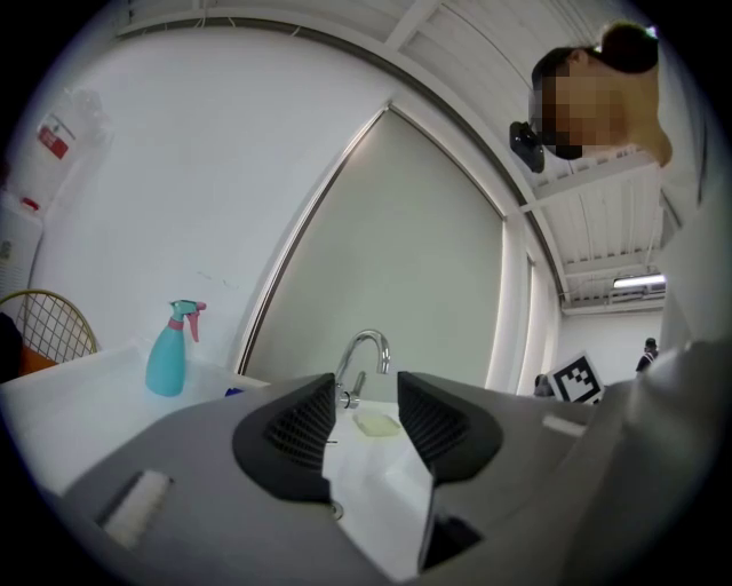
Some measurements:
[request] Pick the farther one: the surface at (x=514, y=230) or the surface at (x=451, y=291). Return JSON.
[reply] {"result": "surface at (x=514, y=230)"}
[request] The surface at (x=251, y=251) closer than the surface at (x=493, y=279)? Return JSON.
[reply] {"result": true}
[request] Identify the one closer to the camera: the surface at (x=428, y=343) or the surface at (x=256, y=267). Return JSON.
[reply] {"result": "surface at (x=256, y=267)"}
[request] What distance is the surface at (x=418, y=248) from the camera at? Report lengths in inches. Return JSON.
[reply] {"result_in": 33.3}
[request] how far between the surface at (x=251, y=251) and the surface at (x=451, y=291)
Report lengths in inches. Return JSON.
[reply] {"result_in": 37.8}
